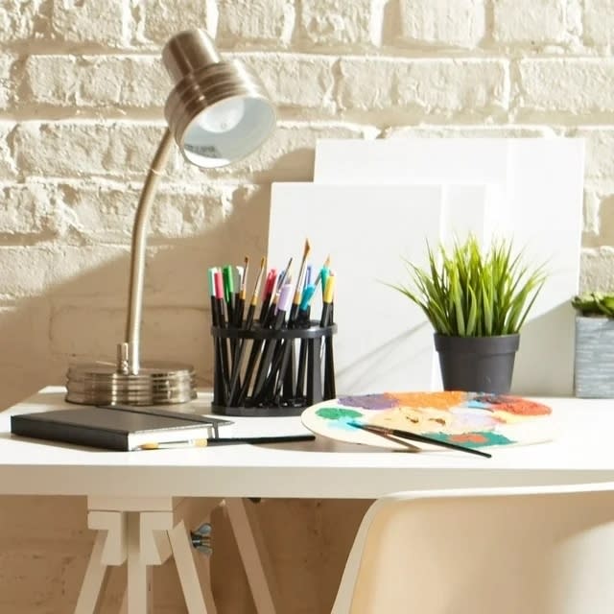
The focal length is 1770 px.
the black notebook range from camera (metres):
1.78
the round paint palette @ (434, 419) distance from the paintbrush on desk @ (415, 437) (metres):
0.06
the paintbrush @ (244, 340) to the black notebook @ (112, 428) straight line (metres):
0.25
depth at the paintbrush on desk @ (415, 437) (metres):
1.79
